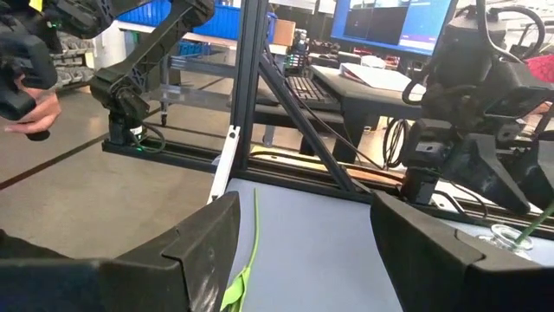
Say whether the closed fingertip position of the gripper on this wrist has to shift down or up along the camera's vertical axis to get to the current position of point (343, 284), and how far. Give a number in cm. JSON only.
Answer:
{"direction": "down", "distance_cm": 14.5}

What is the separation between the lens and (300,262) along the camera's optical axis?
382 millimetres

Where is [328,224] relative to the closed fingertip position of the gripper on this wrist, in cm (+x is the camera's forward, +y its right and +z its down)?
(35.8, 6.9, 9.4)

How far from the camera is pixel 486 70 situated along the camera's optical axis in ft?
1.02

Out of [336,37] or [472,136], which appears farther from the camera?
[336,37]

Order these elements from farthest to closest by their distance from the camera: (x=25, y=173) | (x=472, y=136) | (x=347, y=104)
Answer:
1. (x=25, y=173)
2. (x=347, y=104)
3. (x=472, y=136)

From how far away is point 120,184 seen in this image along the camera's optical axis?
1.98 m

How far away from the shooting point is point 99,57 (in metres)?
3.54

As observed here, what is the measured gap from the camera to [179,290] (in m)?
0.06

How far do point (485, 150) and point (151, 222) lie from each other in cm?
175.8

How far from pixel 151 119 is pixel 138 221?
167.0cm

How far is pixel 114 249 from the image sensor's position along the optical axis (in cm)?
145.3

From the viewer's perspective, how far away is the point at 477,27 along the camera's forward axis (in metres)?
0.31

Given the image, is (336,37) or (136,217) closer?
(336,37)

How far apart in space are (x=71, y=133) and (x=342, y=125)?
9.026ft

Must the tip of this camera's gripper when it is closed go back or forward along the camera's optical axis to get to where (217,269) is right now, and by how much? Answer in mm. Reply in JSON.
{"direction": "back", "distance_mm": 30}

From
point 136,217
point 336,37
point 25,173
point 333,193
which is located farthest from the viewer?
point 25,173

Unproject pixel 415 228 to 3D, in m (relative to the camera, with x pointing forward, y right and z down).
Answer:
(0.076, 0.037, 0.019)

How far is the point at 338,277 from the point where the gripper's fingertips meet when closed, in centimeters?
30.1

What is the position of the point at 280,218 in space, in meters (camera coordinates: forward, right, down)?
(0.463, -0.001, 0.101)

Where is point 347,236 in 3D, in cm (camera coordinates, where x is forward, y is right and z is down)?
(44.7, 10.6, 12.6)

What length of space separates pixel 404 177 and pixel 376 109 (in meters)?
0.32

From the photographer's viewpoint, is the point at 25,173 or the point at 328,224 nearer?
the point at 328,224

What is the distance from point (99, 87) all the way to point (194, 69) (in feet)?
8.32

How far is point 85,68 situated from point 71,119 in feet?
3.63

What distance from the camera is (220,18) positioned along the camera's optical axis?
188.8cm

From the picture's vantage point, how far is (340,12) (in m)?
1.25
